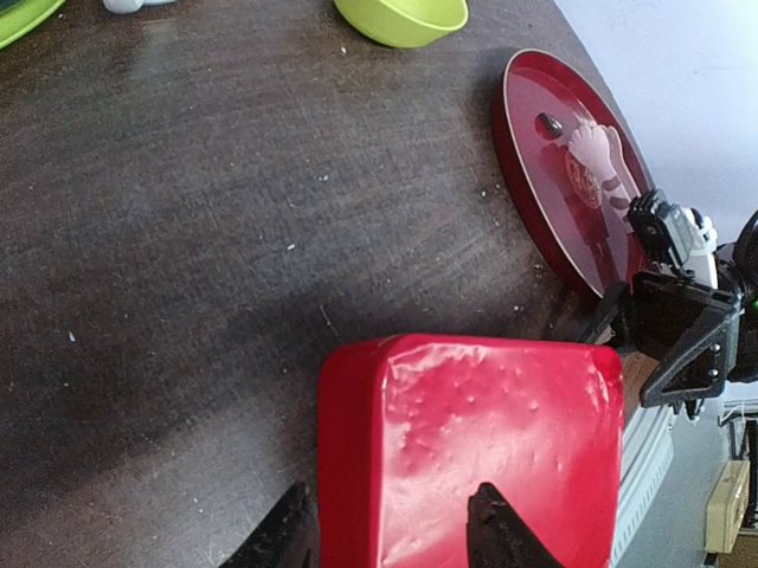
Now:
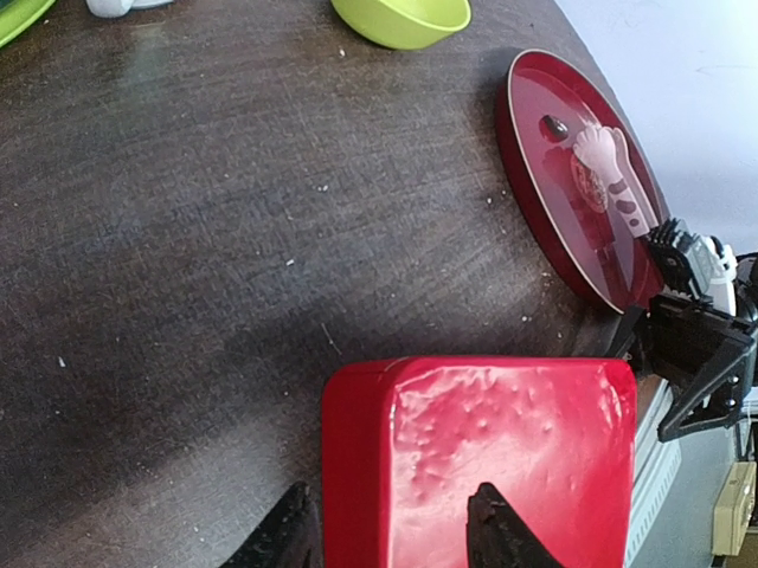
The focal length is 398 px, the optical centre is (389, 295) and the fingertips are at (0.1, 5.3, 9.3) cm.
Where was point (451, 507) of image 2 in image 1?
[440, 478]
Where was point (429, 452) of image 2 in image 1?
[419, 424]
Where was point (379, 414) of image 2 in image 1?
[372, 386]
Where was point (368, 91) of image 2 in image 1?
[368, 87]
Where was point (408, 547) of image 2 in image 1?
[397, 515]
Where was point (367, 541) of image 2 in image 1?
[359, 509]
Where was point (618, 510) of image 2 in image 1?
[606, 495]
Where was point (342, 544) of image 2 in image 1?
[336, 516]
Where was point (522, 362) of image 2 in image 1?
[510, 343]
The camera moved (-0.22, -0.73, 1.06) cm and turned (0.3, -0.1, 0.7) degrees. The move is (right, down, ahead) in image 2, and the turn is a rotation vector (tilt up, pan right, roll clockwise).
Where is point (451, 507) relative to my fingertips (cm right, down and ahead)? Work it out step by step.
In image 1: (440, 478)
Lens distortion: too large to triangulate
Depth by eye ≈ 13.9 cm
Right of the camera ≈ 2.4 cm
Down from the camera ≈ 8.2 cm
Offset = (right, down, depth) - fingertips = (2.4, 8.2, 13.9) - (0.1, 5.3, 9.3) = (2.3, 2.9, 4.6) cm
If I closed now, would that point be between the fingertips? no
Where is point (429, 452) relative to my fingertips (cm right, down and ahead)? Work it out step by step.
In image 1: (419, 424)
Lens distortion: too large to triangulate
Depth by eye ≈ 13.9 cm
Right of the camera ≈ 1.5 cm
Down from the camera ≈ 5.8 cm
Offset = (right, down, depth) - fingertips = (1.5, 5.8, 13.9) - (0.1, 5.3, 9.3) = (1.4, 0.5, 4.6) cm
If I closed now, would that point be between the fingertips? no
